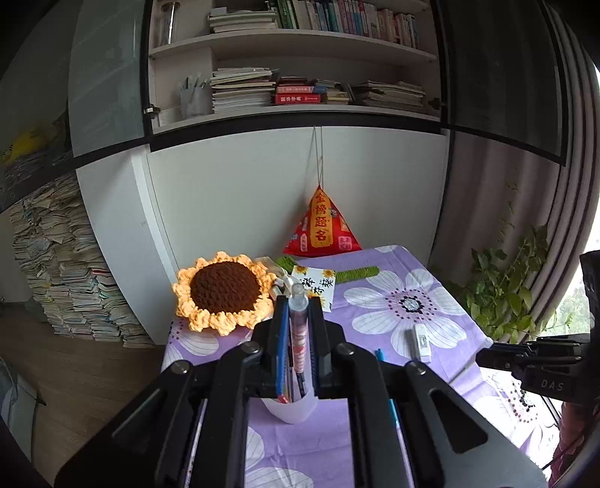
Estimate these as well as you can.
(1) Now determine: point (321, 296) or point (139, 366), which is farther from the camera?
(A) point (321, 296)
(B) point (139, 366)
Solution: (B) point (139, 366)
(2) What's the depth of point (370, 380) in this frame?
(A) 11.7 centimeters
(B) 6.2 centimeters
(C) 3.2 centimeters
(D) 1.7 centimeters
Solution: (B) 6.2 centimeters
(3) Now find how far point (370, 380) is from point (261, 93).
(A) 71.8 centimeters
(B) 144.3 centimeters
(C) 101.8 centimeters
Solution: (A) 71.8 centimeters
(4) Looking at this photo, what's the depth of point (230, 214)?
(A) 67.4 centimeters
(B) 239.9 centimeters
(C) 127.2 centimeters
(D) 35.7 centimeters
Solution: (A) 67.4 centimeters
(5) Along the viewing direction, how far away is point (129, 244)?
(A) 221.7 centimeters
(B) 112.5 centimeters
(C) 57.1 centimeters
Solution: (C) 57.1 centimeters
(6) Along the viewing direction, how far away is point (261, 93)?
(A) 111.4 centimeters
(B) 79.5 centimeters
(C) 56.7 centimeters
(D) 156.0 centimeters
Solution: (C) 56.7 centimeters
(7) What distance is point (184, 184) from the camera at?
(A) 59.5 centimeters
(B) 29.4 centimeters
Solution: (A) 59.5 centimeters
